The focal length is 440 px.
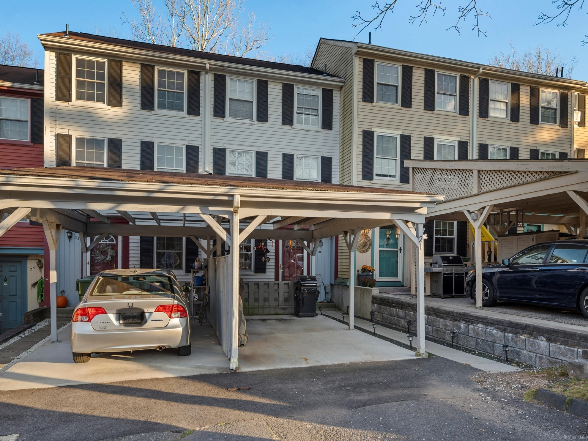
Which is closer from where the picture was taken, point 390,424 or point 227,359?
point 390,424

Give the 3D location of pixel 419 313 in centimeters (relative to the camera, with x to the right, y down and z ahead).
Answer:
(230, 171, 822)

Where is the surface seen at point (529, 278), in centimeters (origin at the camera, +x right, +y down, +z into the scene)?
(484, 119, 929)

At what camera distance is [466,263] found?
15.6 meters

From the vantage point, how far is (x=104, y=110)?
1412cm

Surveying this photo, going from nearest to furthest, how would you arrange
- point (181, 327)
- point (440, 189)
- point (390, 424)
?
1. point (390, 424)
2. point (181, 327)
3. point (440, 189)

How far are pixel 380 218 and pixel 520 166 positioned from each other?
3.60m

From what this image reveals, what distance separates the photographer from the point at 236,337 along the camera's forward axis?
7044 mm

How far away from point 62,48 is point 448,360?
13904mm

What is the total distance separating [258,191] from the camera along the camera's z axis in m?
7.06

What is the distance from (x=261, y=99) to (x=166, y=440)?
1292 cm

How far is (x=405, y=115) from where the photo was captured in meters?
16.4

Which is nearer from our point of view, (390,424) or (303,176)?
(390,424)

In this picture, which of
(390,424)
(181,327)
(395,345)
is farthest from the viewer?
(395,345)

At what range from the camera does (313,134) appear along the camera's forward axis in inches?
640

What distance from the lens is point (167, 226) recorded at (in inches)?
463

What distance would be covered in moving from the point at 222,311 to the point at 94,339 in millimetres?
2443

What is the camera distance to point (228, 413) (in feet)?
16.8

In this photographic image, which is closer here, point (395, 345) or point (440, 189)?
point (395, 345)

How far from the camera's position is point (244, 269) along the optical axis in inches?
627

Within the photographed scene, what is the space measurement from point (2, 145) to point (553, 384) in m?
16.3

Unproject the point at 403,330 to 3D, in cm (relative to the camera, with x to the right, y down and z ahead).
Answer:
(272, 273, 1113)

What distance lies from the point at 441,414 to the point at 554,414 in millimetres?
1278
